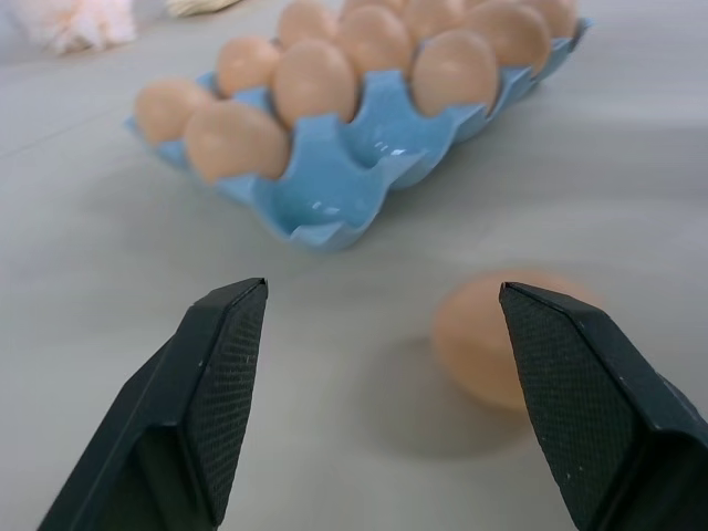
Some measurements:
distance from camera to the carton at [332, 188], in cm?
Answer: 19.0 centimetres.
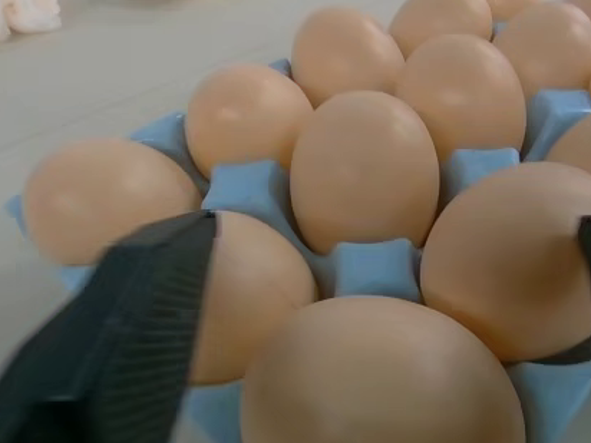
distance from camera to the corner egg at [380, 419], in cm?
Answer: 8.4 centimetres.
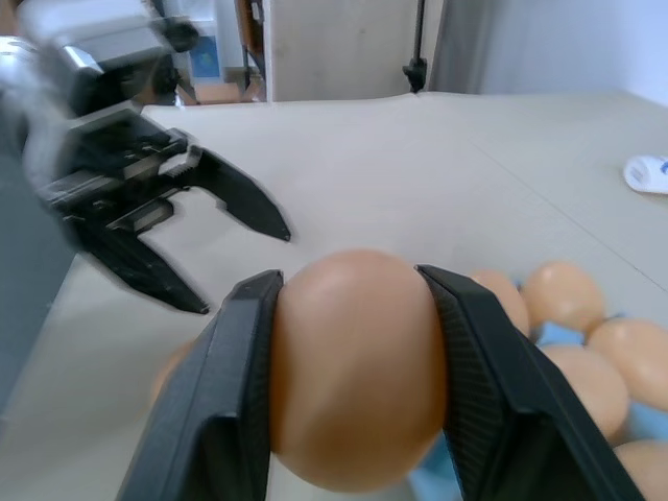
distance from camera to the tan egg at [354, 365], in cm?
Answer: 7.1 centimetres.
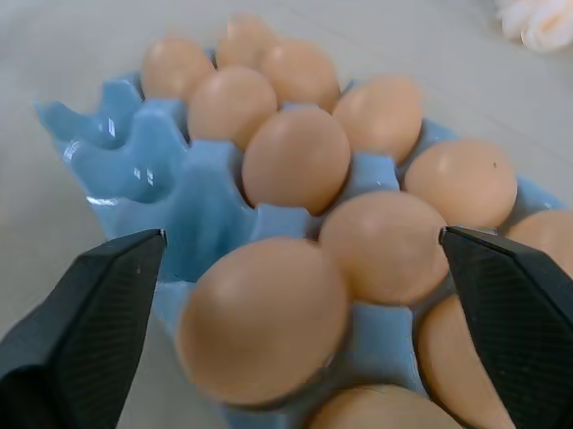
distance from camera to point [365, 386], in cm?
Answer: 10.1 centimetres.
